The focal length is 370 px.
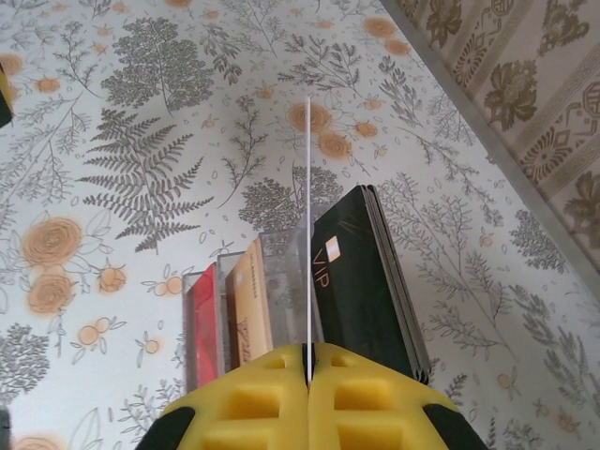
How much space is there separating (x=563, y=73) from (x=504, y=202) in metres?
0.117

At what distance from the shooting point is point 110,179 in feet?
0.976

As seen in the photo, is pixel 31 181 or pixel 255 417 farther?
pixel 31 181

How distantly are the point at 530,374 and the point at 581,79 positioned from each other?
23.4cm

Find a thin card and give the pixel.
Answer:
(308, 216)

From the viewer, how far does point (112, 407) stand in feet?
0.711

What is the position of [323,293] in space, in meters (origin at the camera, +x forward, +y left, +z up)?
(0.176, -0.010, -0.033)

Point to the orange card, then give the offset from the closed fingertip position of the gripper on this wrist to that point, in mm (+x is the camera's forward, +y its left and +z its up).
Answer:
[248,304], offset (104, 30, -7)

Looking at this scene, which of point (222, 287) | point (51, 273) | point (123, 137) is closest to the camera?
point (222, 287)

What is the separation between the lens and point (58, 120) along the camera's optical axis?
12.77 inches

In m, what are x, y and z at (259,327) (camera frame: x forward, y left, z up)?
(0.183, 0.022, -0.051)

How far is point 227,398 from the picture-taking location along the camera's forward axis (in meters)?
0.067

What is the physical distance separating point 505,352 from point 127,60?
0.428 m

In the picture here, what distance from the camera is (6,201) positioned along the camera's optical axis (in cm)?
27.9

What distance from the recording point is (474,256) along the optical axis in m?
0.289

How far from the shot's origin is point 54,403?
215 millimetres

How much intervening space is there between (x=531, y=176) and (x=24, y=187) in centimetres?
45.0

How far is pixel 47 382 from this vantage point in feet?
0.723
